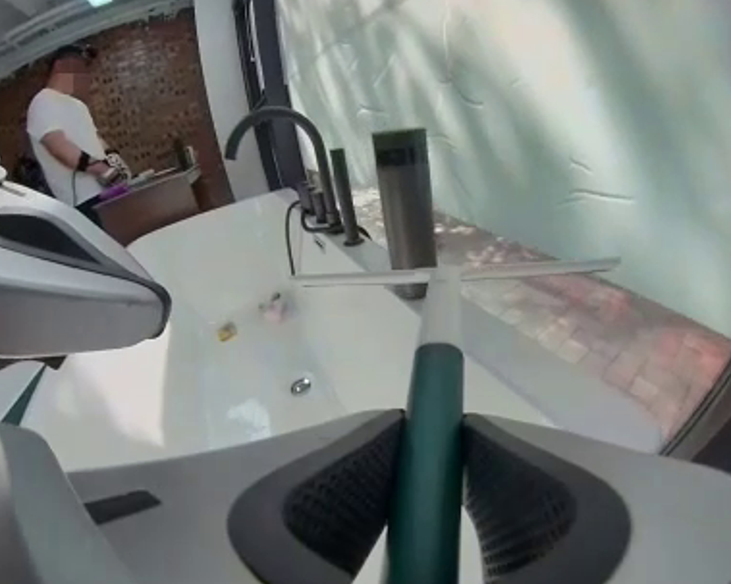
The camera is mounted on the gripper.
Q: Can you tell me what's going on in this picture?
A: A robotic gripper holds a green-handled squeegee-like tool over a white bathtub containing a couple of small items, while a person in a white shirt stands in the background.
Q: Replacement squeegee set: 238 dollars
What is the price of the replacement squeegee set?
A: The replacement squeegee set costs 238 dollars.
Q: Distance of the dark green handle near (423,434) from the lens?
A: 9.7 centimeters
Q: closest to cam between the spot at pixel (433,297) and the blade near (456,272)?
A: the spot at pixel (433,297)
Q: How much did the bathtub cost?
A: The photo can't tell me that.
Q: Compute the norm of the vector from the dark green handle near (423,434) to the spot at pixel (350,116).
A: 82.3 centimeters
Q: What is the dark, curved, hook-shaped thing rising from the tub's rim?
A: A faucet
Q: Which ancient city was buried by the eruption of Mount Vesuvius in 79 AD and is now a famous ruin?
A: Pompeii
